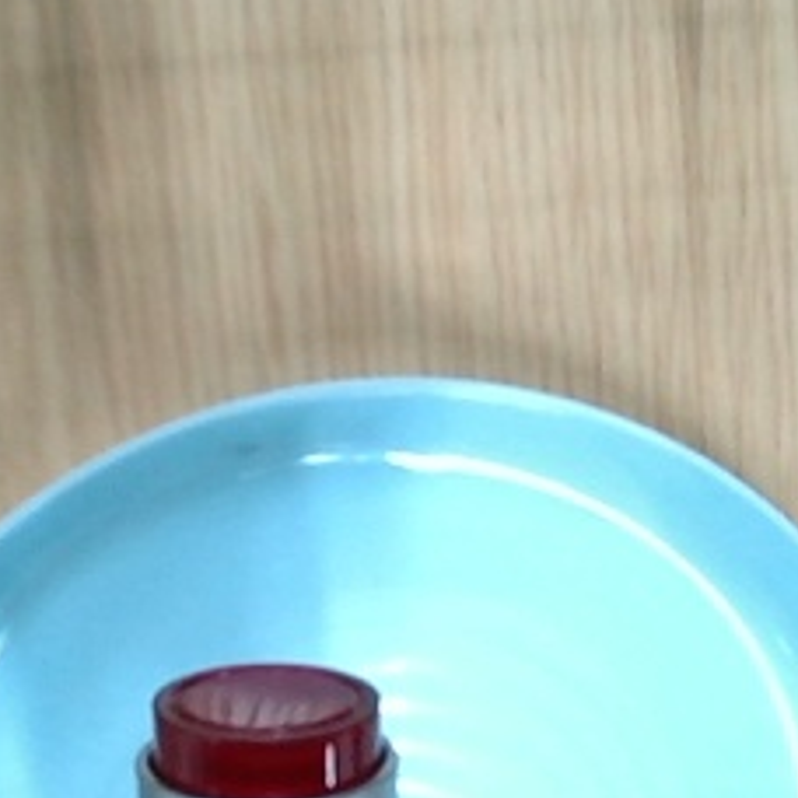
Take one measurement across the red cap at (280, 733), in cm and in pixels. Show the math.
Actual span ≈ 2.3 cm
Opposite edges: (155, 733), (379, 733)
Apparent span = 379 − 155 = 224 px
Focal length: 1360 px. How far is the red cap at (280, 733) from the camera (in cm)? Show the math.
Distance from the camera = focal length × actual span ÷ apparent span = 1360 × 2.3 ÷ 224 = 14.0 cm
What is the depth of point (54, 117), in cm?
19.9
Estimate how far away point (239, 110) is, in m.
0.20
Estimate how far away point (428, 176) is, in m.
0.21
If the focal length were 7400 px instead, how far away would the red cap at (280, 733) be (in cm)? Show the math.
Distance from the camera = focal length × actual span ÷ apparent span = 7400 × 2.3 ÷ 224 = 76.0 cm
